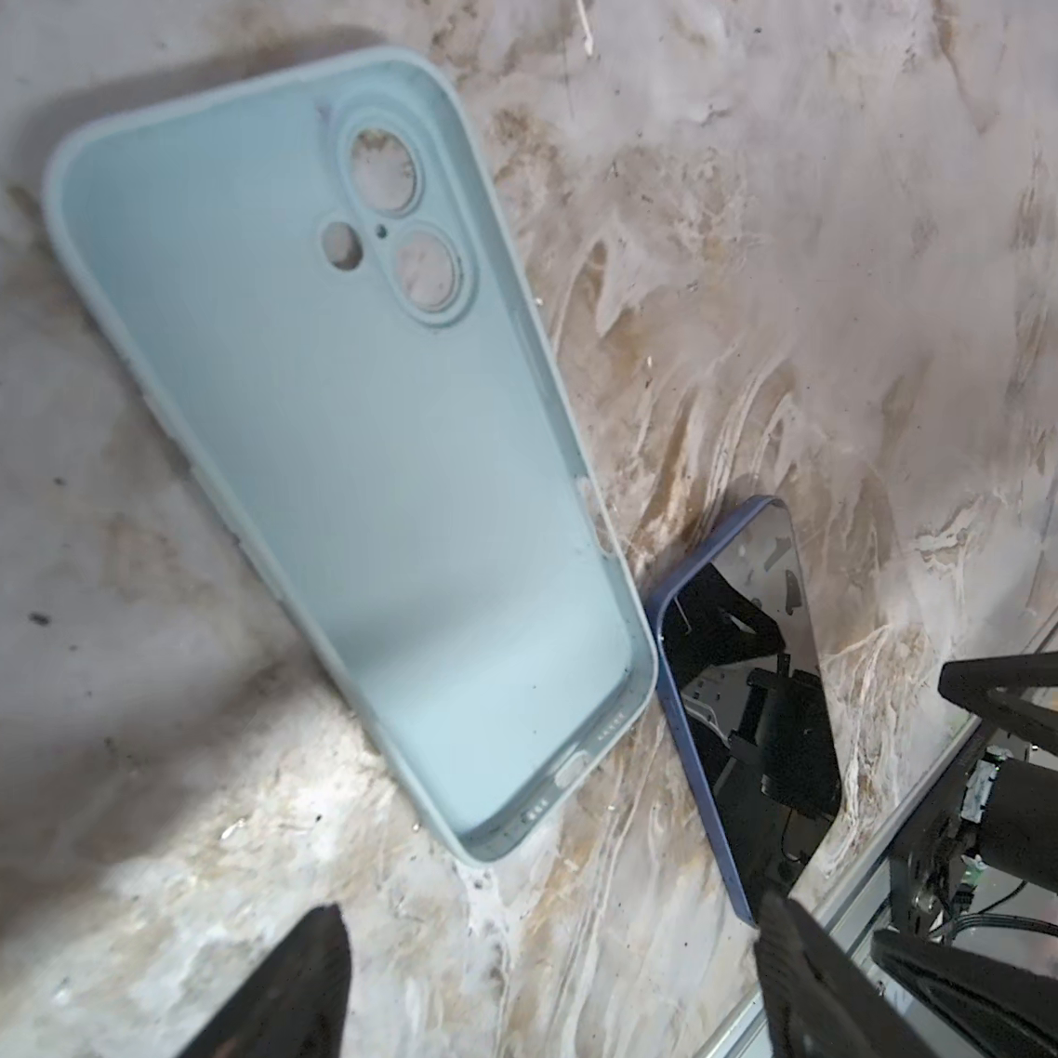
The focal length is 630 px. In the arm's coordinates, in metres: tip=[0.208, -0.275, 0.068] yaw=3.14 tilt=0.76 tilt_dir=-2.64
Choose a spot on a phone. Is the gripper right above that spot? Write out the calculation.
Phone: at (739, 683)
Spot straight below the gripper: (377, 804)
Gap right in the image ≈ 0.123 m
Gap up in the image ≈ 0.005 m
Image right, in the arm's axes = (cos(yaw), sin(yaw)) = (cos(3.14), sin(3.14)) = (-1.000, 0.002)
Image up, in the arm's axes = (-sin(yaw), cos(yaw)) = (-0.002, -1.000)
Move = gap right · image right + gap up · image up = 0.123 · (-1.000, 0.002) + 0.005 · (-0.002, -1.000) = (-0.123, -0.005) m
New position = tip + move = (0.208, -0.275) + (-0.123, -0.005) = (0.085, -0.280) m
Length of the move = √((-0.123)² + (-0.005)²) = 0.123 m
Lined up (within 0.02 m)? 0.123 ≥ 0.02, so no
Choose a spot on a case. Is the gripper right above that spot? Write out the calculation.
Case: at (342, 365)
Spot straight below the gripper: (377, 804)
Gap right in the image ≈ -0.005 m
Gap up in the image ≈ 0.087 m
Image right, in the arm's axes = (cos(yaw), sin(yaw)) = (cos(3.14), sin(3.14)) = (-1.000, 0.002)
Image up, in the arm's axes = (-sin(yaw), cos(yaw)) = (-0.002, -1.000)
Move = gap right · image right + gap up · image up = -0.005 · (-1.000, 0.002) + 0.087 · (-0.002, -1.000) = (0.005, -0.087) m
New position = tip + move = (0.208, -0.275) + (0.005, -0.087) = (0.213, -0.362) m
Length of the move = √(0.005² + (-0.087)²) = 0.087 m
Lined up (within 0.02 m)? 0.087 ≥ 0.02, so no
